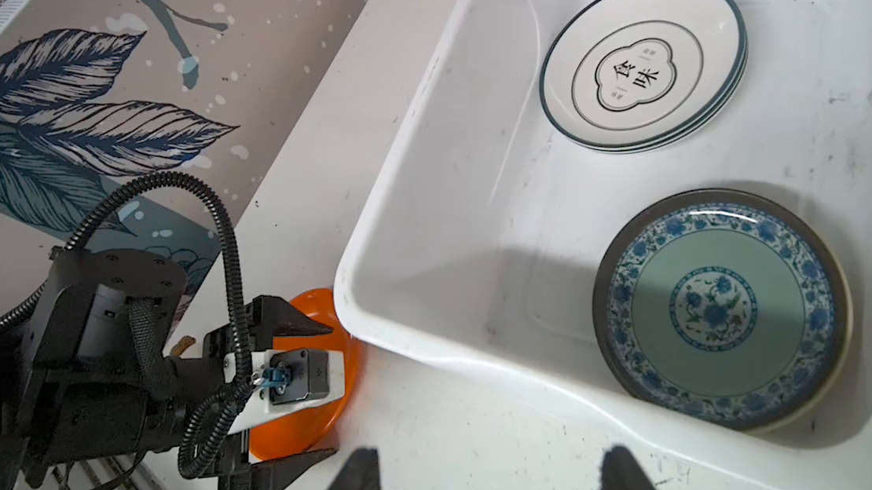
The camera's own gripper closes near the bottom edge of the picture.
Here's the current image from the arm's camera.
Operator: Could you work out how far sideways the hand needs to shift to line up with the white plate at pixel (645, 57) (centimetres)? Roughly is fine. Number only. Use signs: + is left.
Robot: -15
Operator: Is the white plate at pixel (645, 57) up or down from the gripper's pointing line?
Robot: down
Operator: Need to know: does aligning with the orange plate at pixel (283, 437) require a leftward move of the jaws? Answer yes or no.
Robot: yes
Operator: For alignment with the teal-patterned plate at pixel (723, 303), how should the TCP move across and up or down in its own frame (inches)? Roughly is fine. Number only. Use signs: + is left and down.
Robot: -6, 6
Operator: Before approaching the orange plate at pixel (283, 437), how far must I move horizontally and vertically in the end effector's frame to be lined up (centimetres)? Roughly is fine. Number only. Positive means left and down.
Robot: 17, 30
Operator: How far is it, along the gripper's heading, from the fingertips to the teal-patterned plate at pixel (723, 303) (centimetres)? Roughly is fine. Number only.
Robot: 21
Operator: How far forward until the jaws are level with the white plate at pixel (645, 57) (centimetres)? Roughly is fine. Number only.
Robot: 41
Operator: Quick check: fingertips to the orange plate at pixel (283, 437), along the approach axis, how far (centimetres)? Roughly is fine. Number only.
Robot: 24
